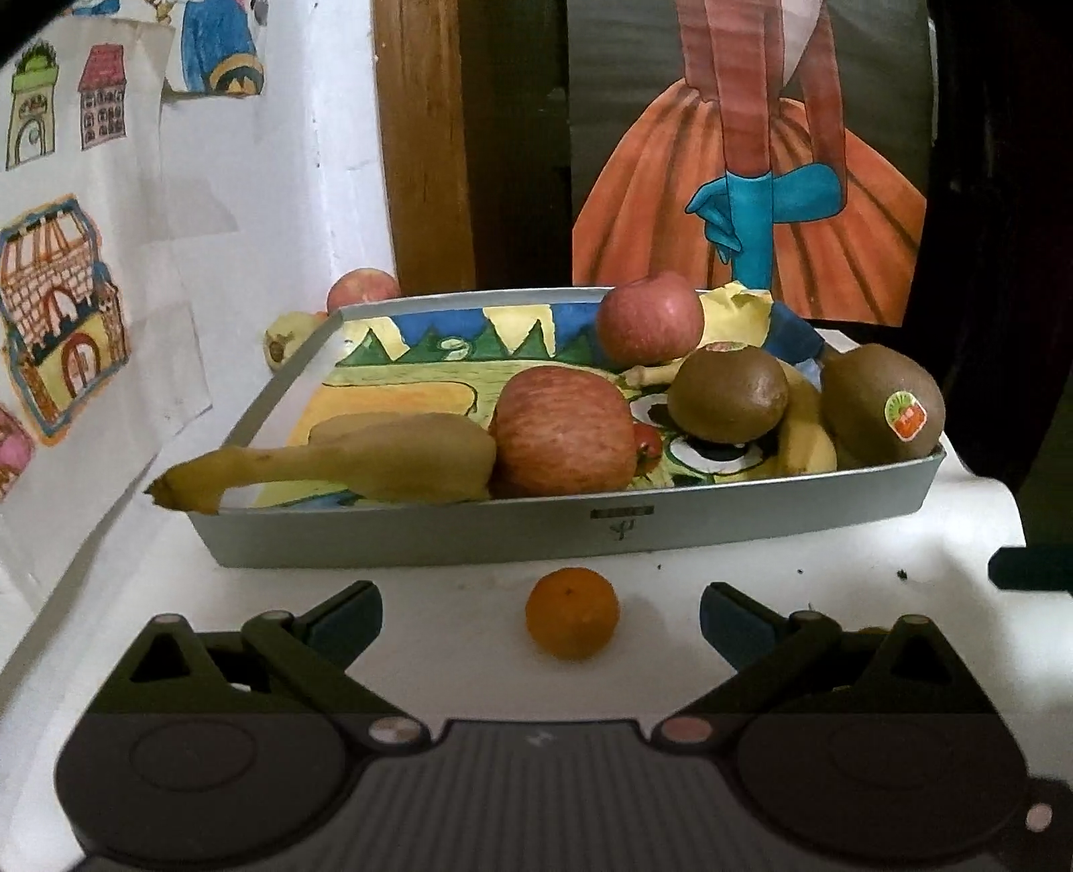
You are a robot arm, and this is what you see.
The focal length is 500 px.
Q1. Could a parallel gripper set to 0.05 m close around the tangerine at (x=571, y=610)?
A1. yes

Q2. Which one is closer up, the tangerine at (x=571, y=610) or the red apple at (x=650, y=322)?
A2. the tangerine

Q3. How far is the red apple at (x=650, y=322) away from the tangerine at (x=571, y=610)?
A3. 7.7 in

